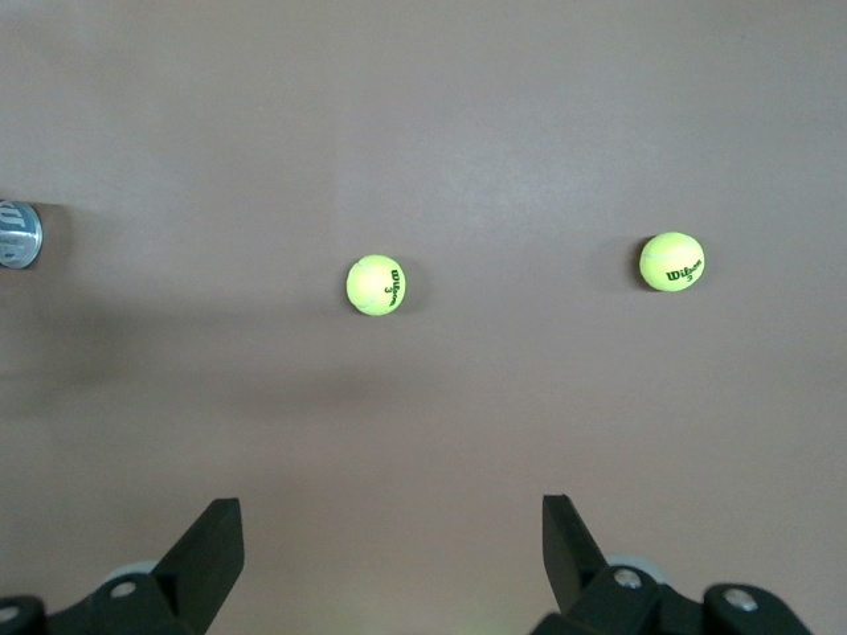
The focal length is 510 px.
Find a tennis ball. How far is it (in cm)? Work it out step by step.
Location: (375, 278)
Opposite edges: (376, 255), (376, 315)
Size in the image = 315 − 255 = 60 px
Physical size ≈ 6.6 cm
Distance = focal length × physical size / size in the image = 510 × 6.6 / 60 = 56.1 cm
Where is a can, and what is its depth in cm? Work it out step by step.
Location: (21, 234)
Opposite edges: (21, 203), (21, 267)
Size in the image = 267 − 203 = 64 px
Physical size ≈ 7.3 cm
Distance = focal length × physical size / size in the image = 510 × 7.3 / 64 = 58.2 cm
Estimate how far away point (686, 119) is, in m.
0.595
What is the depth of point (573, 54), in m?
0.582
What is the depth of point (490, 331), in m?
0.631
